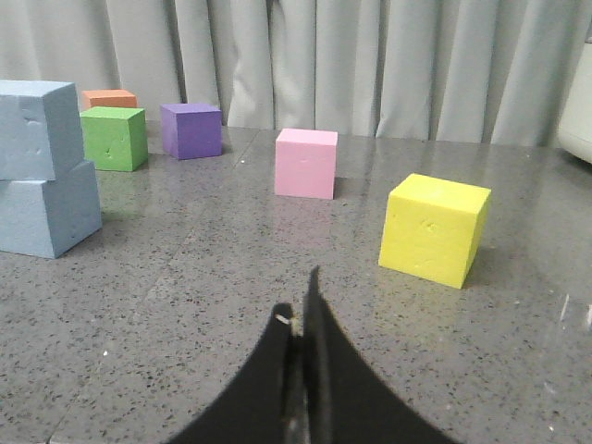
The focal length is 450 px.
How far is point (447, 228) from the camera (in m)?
0.316
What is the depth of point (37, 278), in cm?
31.2
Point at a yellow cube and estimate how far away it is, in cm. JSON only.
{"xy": [437, 216], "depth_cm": 31.7}
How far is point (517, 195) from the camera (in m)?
0.522
